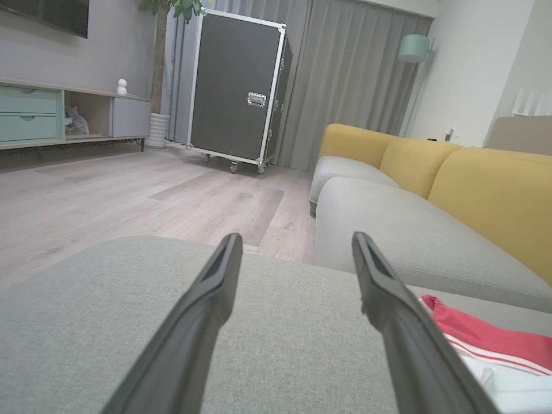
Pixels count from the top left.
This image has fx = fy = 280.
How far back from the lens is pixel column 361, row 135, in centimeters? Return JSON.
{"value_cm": 270.6}

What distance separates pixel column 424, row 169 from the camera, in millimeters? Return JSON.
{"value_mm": 1679}

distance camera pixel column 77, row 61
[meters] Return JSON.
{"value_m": 2.257}

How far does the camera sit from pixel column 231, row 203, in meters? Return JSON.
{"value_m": 1.833}

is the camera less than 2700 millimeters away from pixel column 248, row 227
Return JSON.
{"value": true}

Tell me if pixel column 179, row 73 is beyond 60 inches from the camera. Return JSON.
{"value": true}

